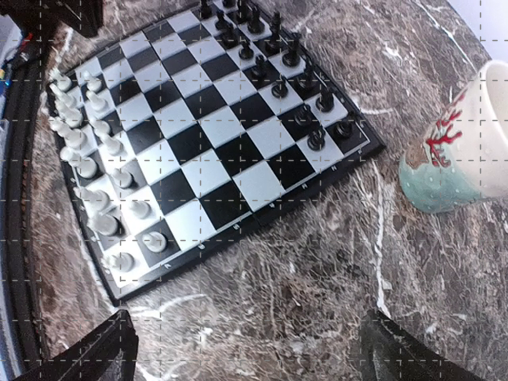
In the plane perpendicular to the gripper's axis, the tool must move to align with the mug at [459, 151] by 0.143 m to the right and 0.050 m up.
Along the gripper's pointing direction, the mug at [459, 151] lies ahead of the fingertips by 0.080 m.
